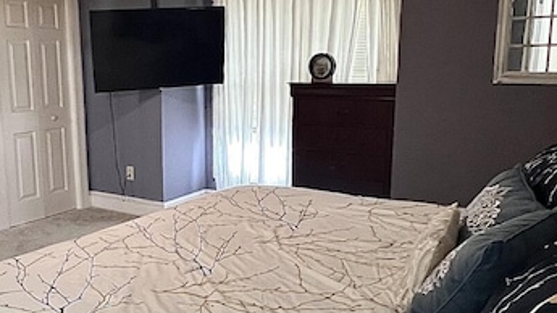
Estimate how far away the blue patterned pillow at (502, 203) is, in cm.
187.8
